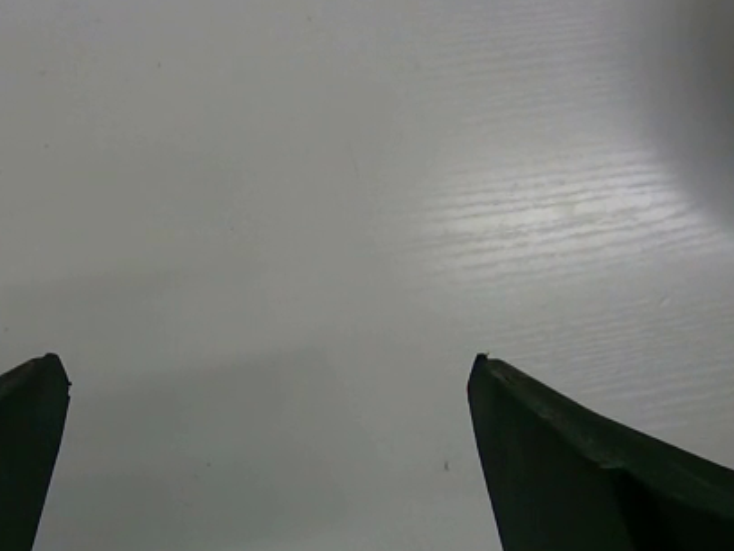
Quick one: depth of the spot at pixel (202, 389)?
11.5 in
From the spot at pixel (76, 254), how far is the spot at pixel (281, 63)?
4.7 in
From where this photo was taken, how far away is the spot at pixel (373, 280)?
11.7 in
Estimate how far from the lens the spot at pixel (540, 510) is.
4.4 in
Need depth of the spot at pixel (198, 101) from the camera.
11.5 in
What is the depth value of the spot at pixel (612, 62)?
11.8 in
